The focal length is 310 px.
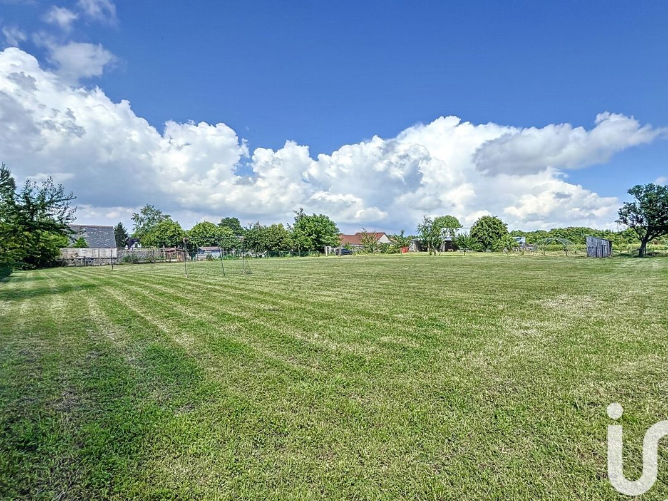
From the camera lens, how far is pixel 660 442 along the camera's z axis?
6.90 ft

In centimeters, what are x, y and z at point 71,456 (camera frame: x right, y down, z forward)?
(-190, 150, 237)

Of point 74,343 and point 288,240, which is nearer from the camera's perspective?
point 74,343

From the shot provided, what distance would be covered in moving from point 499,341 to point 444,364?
1.36 meters

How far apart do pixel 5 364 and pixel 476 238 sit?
6198 cm

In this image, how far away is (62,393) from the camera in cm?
339

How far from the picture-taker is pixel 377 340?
4.73 m

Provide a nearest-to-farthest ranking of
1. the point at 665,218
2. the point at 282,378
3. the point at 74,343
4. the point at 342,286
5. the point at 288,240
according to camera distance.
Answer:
the point at 282,378, the point at 74,343, the point at 342,286, the point at 665,218, the point at 288,240

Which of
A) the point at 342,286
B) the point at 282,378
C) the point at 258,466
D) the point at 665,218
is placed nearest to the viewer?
the point at 258,466

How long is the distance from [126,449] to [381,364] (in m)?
2.54

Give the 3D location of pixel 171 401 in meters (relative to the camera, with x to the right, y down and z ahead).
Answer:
(-1.58, 1.48, 3.12)

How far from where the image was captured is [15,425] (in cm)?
280

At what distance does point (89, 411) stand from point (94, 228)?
171ft

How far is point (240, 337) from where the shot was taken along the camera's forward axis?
16.9 feet

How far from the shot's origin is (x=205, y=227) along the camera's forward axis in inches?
2549

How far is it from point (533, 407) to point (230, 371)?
10.6 feet

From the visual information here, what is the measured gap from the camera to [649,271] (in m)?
14.3

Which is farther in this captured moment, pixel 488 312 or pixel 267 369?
pixel 488 312

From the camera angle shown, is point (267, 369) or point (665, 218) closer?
point (267, 369)

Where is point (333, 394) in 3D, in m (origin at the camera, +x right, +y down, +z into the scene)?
(0.01, 1.44, 3.07)

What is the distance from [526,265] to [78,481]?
23.2 m

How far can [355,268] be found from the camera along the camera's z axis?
69.1 feet

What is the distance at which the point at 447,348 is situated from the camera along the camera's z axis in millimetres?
4225
